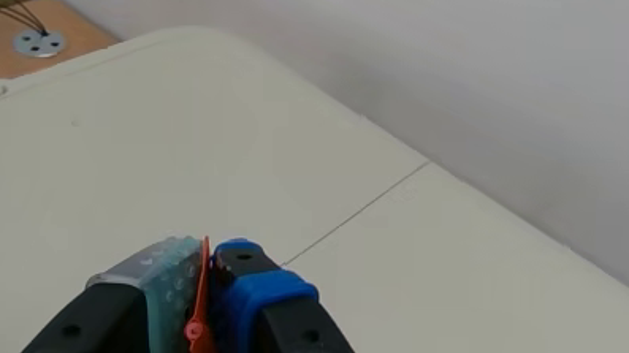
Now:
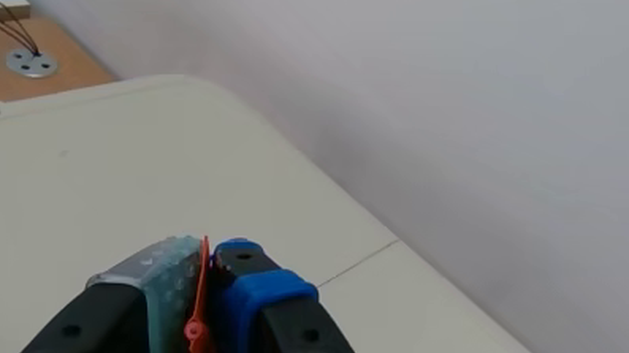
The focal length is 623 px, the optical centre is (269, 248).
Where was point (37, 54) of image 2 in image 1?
[45, 34]
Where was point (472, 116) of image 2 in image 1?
[492, 21]
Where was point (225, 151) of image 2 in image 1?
[237, 96]
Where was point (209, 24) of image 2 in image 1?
out of view
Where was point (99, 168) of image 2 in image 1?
[110, 131]
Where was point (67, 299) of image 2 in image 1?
[94, 264]
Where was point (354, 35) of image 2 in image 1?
out of view
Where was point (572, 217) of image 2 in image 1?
[612, 112]
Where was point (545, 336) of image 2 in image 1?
[597, 243]
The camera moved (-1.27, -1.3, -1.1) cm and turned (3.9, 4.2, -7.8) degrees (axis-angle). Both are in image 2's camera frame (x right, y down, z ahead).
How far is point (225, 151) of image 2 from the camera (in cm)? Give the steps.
Match in image 1: (237, 96)
Lens distortion: small
With the camera's turn undone = (237, 96) rotated by (-3.9, -4.2, 7.8) degrees = (210, 134)
Parallax in y = 134 - 151 = -17 px
Pixels from centre = 134 - 248 = -114 px
Depth = (focal length * move down - pixels from centre * move ahead) / parallax = (623 * (-1.3) - (-114) * (-1.1)) / (-17) = (-809.9 - 125.4) / (-17) = -935.3 / (-17) = 55.0 cm
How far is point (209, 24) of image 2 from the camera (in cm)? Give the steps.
Match in image 1: out of view, so can't triangulate
Depth by eye: about 79.0 cm
